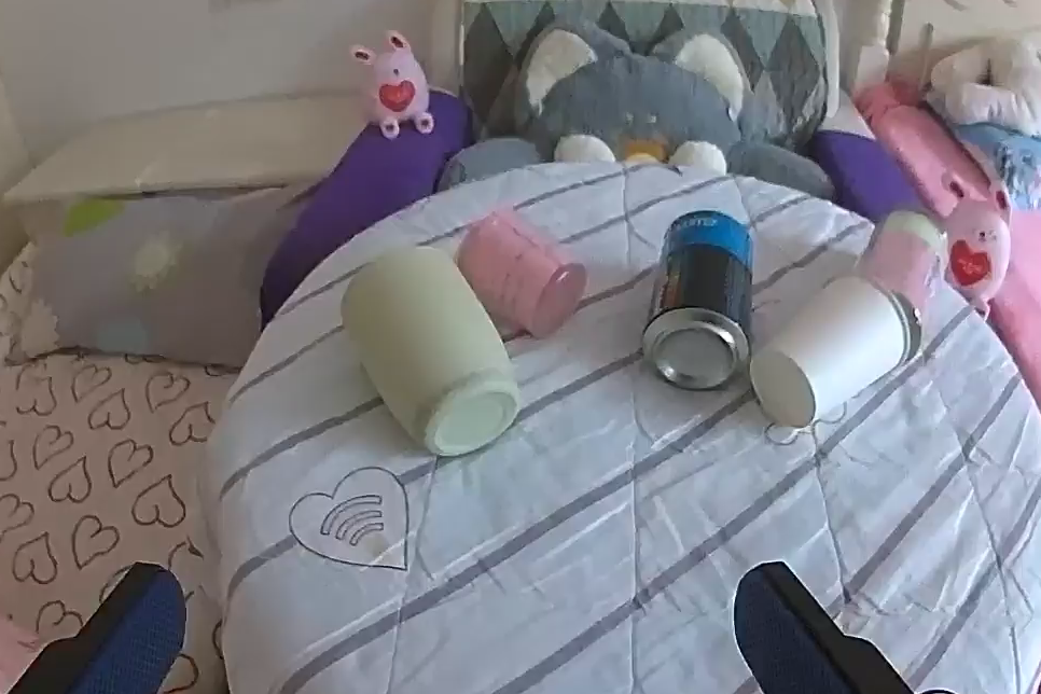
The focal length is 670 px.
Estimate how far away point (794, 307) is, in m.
0.430
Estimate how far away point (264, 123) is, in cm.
136.5
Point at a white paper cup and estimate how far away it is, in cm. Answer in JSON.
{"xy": [849, 336], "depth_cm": 32.9}
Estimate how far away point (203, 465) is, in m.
0.394
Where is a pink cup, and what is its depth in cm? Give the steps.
Location: (521, 273)
Opposite edges: (465, 237), (572, 313)
Span in the image = sqrt((572 - 465)^2 + (313 - 237)^2) = 131 px
Physical span ≈ 8.4 cm
Distance = focal length * physical span / span in the image = 670 * 8.4 / 131 = 43.0 cm
